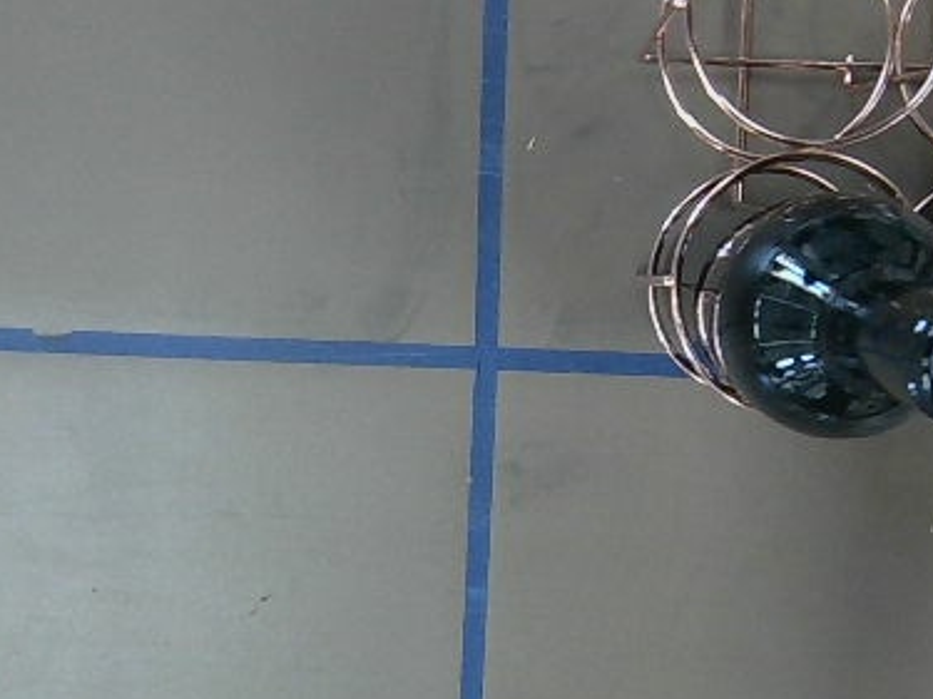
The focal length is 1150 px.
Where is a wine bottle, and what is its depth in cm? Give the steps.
Position in the image: (837, 322)
Edges: (858, 196), (879, 432)
Size in pixels = √((879 - 858)² + (432 - 196)²) = 237 px
Physical size ≈ 6.9 cm
Distance from the camera = focal length · physical size / size in pixels = 1150 · 6.9 / 237 = 33.5 cm
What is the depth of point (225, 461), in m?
0.49
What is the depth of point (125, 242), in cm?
47.6
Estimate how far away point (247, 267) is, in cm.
47.9
